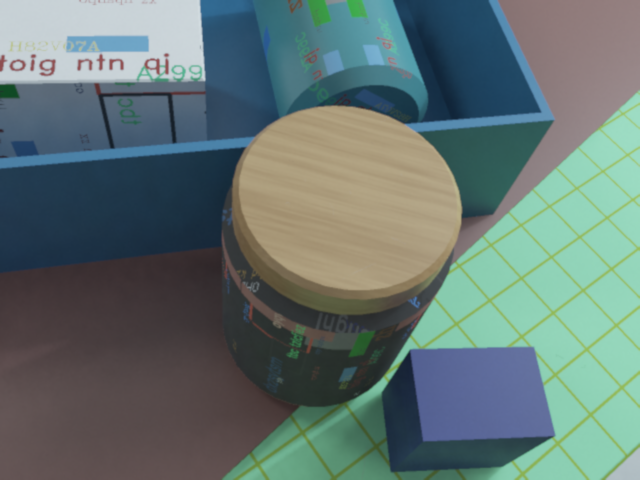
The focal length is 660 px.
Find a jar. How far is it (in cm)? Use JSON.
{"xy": [332, 251], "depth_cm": 19.9}
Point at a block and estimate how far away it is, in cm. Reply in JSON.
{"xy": [465, 408], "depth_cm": 23.8}
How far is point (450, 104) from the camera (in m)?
0.37
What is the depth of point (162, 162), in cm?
25.1
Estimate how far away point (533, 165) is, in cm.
36.5
